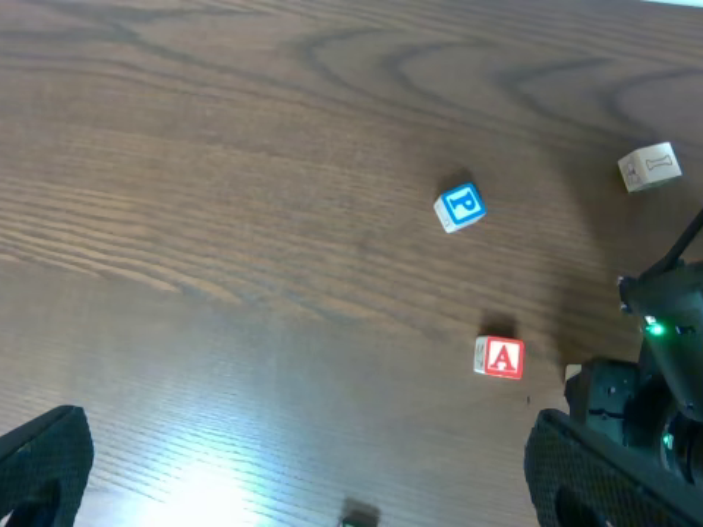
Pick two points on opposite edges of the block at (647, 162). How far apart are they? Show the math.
Real size ≈ 3.4 cm
Edge pixels: (643, 148), (656, 187)
Size in the image = √((656 - 643)² + (187 - 148)²) = 41 px
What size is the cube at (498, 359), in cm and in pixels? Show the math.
Real size ≈ 3.1 cm
Edge pixels: (496, 377), (501, 337)
Size in the image = √((501 - 496)² + (377 - 337)²) = 40 px
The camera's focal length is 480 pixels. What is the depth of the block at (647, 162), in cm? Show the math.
Depth = focal length · real size / size in the image = 480 · 3.4 / 41 = 39.8 cm
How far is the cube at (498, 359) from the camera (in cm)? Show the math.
Depth = focal length · real size / size in the image = 480 · 3.1 / 40 = 37.2 cm
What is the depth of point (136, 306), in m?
0.434
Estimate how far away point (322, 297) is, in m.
0.423
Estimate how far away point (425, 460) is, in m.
0.396
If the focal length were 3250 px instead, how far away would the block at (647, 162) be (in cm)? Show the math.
Depth = focal length · real size / size in the image = 3250 · 3.4 / 41 = 269.5 cm
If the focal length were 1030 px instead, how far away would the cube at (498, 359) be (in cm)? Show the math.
Depth = focal length · real size / size in the image = 1030 · 3.1 / 40 = 79.8 cm
